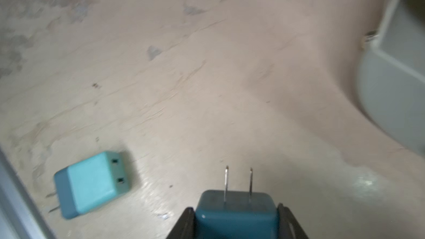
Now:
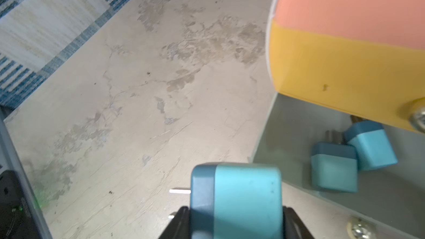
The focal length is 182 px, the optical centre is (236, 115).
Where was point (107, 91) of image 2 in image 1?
out of view
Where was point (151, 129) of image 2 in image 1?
[163, 15]
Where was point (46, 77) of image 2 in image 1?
out of view
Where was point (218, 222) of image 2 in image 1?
moved
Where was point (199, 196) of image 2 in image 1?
moved
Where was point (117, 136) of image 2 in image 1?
[107, 12]
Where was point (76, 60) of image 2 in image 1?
out of view
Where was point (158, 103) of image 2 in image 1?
out of view
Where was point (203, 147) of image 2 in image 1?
[239, 54]
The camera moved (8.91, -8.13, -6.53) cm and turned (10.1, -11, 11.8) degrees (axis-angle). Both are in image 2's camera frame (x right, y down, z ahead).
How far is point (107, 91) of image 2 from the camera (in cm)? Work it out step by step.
In image 1: out of view, so can't triangulate
Estimated depth ≈ 38.6 cm
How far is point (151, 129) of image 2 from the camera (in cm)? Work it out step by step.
In image 1: (163, 15)
Lens distortion: small, but non-square pixels can throw off triangulation
Estimated depth ≈ 32.6 cm
